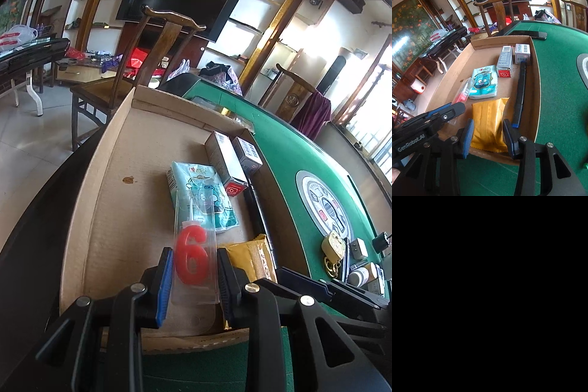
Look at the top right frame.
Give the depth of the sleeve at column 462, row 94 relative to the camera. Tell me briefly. Maybe 6.1 inches.
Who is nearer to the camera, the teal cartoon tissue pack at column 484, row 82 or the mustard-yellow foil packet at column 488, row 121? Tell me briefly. the mustard-yellow foil packet
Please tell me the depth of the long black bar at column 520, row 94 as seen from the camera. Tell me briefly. Roughly 5.6 inches from the viewpoint.
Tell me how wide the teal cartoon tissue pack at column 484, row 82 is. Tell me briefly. 1.9 inches
